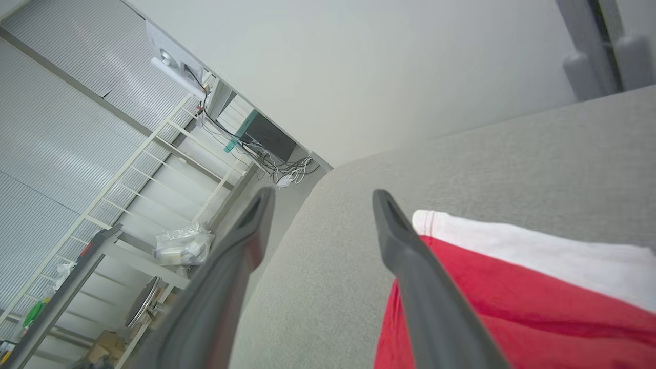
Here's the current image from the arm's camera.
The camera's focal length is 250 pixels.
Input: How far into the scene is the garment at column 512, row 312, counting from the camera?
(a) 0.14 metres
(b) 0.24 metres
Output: (a)
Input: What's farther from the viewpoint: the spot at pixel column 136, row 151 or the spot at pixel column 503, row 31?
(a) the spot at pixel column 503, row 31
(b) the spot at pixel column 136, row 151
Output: (b)
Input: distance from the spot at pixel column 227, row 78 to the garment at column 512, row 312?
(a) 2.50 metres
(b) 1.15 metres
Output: (b)
